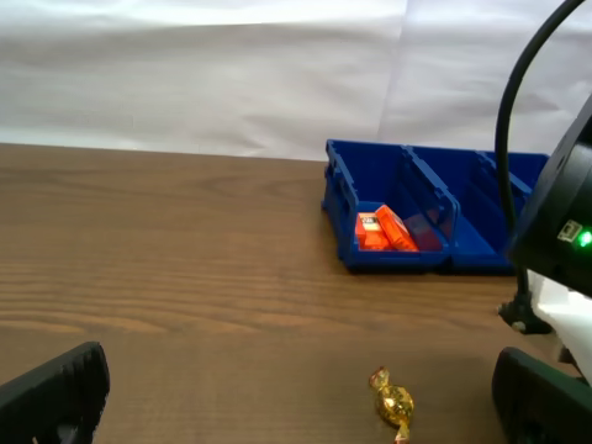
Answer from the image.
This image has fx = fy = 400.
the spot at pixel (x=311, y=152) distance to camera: 61.1 centimetres
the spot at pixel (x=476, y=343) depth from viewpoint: 33.6 centimetres
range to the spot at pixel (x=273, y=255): 41.1 centimetres
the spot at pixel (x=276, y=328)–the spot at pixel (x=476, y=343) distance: 16.9 centimetres
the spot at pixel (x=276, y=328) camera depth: 32.8 centimetres
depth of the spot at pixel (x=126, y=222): 43.3 centimetres
